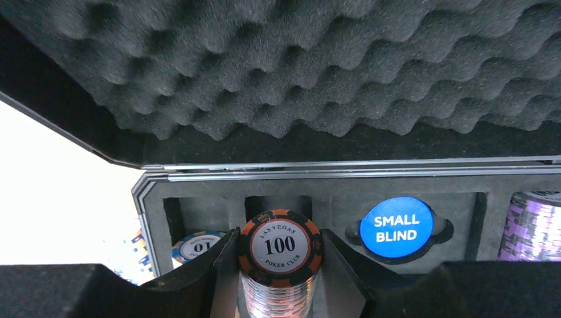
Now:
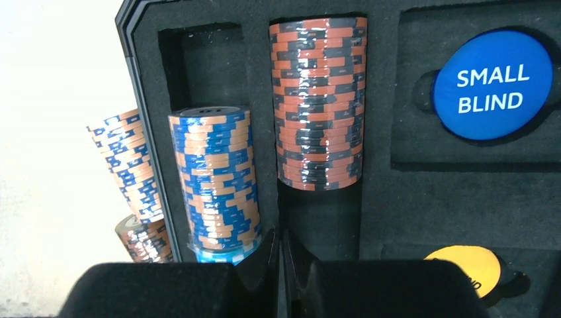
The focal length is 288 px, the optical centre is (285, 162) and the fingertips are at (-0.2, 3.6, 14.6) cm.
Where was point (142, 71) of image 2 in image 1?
[150, 222]
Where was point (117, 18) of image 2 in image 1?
[132, 190]
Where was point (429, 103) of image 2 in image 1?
[357, 234]
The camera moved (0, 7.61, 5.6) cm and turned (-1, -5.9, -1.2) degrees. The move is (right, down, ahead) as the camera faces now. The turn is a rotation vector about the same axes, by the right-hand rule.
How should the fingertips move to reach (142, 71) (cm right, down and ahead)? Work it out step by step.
Same point in image 1: (150, 222)
Lens distortion: small
Without the rotation = (150, 222) rotated by (1, 5.9, 1.2) degrees = (184, 212)
Disparity in y = 212 - 71 = 141 px
Pixels from centre = 212 - 162 = 50 px
Depth = (focal length · move down - pixels from centre · move ahead) / disparity = (288 · 7.61 - 50 · 5.6) / 141 = (2191.68 - 280) / 141 = 1911.68 / 141 = 13.6 cm
Right of the camera = (x - centre x) · depth / focal length = (142 - 285) · 13.6 / 288 = -6.8 cm
Down from the camera = (y - centre y) · depth / focal length = (71 - 162) · 13.6 / 288 = -4.3 cm
From the fingertips = (right, down, depth) - fingertips = (-6.8, -4.3, 13.6) - (-0.2, 3.6, 14.6) = (-6.6, -7.9, -1.0) cm
Is that point where the fingertips would close? no
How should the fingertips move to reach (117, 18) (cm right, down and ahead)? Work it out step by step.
Same point in image 1: (132, 190)
Lens distortion: small
Without the rotation = (132, 190) rotated by (1, 5.9, 1.2) degrees = (168, 181)
Disparity in y = 181 - 18 = 163 px
Pixels from centre = 181 - 162 = 19 px
Depth = (focal length · move down - pixels from centre · move ahead) / disparity = (288 · 7.61 - 19 · 5.6) / 163 = (2191.68 - 106.4) / 163 = 2085.28 / 163 = 12.8 cm
Right of the camera ≈ -7.6 cm
Down from the camera ≈ -6.5 cm
From the fingertips = (right, down, depth) - fingertips = (-7.6, -6.5, 12.8) - (-0.2, 3.6, 14.6) = (-7.4, -10.1, -1.8) cm
Is that point where the fingertips would close? no
